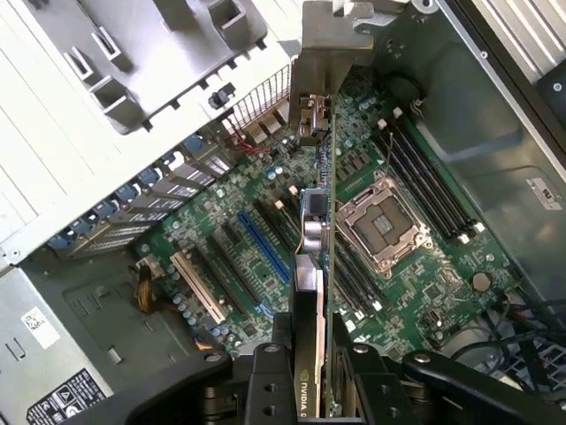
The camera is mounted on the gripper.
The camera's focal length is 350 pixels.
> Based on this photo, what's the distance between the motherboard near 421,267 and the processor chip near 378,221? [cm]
6.9 cm
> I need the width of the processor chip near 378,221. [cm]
8.2 cm
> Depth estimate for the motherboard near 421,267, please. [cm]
37.5 cm
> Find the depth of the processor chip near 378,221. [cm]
37.3 cm
